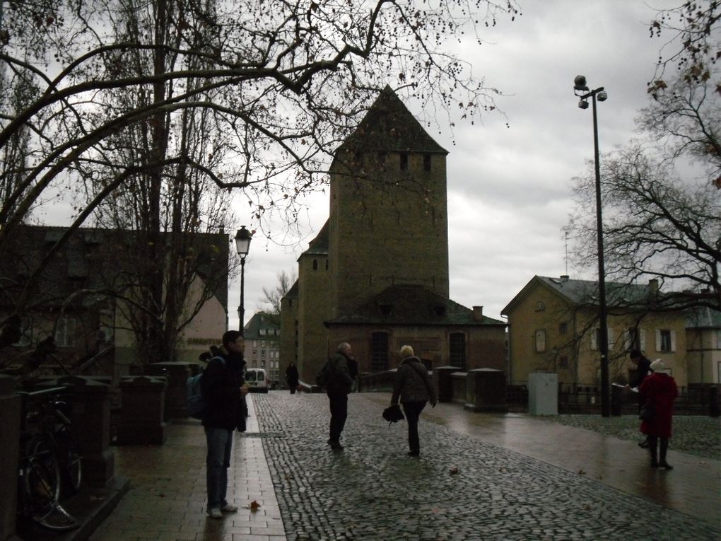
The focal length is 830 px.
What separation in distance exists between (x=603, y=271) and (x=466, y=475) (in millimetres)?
15577

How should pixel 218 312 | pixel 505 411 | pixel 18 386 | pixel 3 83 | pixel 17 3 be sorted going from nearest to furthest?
pixel 18 386, pixel 17 3, pixel 3 83, pixel 505 411, pixel 218 312

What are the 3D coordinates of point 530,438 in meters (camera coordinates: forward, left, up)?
(15.95, -3.25, -3.21)

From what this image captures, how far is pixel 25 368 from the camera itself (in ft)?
43.6

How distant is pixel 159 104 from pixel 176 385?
30.2 ft

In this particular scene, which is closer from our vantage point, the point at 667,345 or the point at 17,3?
the point at 17,3

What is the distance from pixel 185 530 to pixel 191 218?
18.0 metres

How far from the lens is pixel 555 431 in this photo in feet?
58.6

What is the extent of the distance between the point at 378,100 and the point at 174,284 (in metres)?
14.7

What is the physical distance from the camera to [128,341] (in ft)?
130

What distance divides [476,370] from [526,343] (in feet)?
164

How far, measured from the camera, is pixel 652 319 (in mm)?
31094

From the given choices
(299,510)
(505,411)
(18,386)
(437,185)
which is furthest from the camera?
(437,185)

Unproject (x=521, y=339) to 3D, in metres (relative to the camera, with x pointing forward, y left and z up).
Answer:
(72.94, -14.06, -5.99)

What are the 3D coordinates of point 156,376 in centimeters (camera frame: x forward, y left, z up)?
(1573, 384, -200)

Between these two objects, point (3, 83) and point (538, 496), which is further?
point (3, 83)

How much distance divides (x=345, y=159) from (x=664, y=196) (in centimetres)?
1966

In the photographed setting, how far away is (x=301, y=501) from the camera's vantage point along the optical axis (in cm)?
891

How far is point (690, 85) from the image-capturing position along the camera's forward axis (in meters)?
9.78

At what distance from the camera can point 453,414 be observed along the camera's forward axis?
21609mm

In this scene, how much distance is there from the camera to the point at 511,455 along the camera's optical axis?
13.2 m

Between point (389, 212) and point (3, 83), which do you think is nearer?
point (3, 83)

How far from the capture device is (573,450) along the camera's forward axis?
46.4 ft
